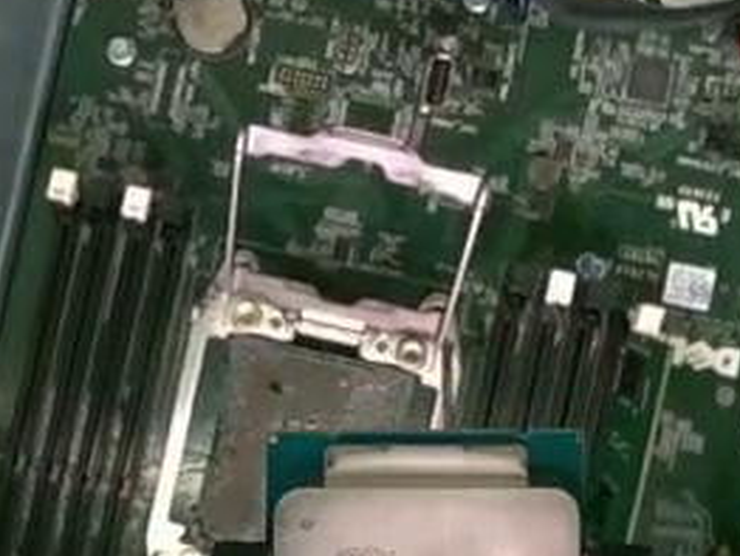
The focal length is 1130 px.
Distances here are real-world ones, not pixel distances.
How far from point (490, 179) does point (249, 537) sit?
0.387ft

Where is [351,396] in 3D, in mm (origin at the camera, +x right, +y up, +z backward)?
(-5, -32, -312)

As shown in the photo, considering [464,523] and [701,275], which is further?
[701,275]

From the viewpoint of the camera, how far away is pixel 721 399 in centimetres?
31.4

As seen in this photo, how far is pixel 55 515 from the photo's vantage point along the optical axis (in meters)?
0.320

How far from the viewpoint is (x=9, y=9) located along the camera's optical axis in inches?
10.70

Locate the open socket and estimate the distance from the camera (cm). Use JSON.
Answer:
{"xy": [320, 407], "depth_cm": 31.3}

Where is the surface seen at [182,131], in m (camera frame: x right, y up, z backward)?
(-0.053, 0.041, -0.312)

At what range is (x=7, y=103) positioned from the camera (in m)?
0.286

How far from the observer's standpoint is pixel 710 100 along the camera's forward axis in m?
0.308

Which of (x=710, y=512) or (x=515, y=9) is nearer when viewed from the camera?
(x=515, y=9)

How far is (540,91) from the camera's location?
0.309 meters

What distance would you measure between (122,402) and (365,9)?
0.129 m

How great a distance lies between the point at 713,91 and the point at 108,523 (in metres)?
0.205

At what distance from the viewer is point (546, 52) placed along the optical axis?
30.8 cm

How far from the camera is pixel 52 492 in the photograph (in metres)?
0.319

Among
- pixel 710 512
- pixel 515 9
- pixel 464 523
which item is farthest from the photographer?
pixel 710 512

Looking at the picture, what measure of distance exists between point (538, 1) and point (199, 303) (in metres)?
0.123
